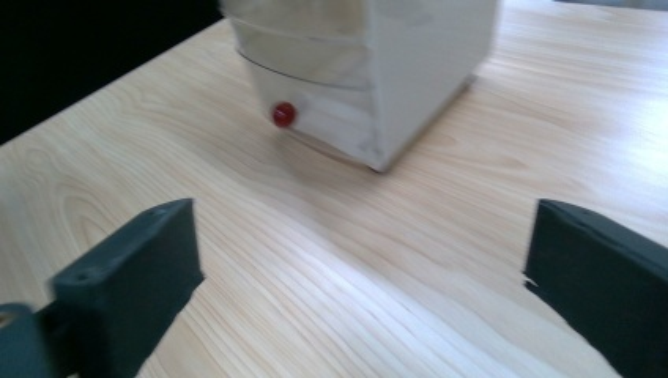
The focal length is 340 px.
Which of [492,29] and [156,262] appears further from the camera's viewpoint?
[492,29]

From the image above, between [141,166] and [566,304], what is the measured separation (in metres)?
0.33

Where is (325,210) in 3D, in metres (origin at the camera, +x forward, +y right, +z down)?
(0.238, -0.006, 0.015)

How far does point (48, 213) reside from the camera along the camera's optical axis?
293 millimetres

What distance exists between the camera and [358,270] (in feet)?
0.67

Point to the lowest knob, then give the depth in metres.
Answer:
(282, 114), 0.237 metres

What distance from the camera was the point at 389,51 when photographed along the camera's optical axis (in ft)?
0.63

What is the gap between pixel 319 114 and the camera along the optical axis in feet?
0.78

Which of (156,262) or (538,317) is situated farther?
(538,317)

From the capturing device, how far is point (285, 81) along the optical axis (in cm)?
23.4

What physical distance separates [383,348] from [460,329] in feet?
0.13

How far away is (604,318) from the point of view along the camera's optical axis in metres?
0.07

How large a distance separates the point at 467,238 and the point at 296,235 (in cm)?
10.7

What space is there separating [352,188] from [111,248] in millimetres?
190

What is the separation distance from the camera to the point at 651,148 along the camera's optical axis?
0.22 m

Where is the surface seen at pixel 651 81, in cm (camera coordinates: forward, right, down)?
(26.1, 24.3, -8.2)

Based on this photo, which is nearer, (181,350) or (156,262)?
(156,262)

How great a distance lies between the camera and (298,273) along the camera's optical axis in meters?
0.21
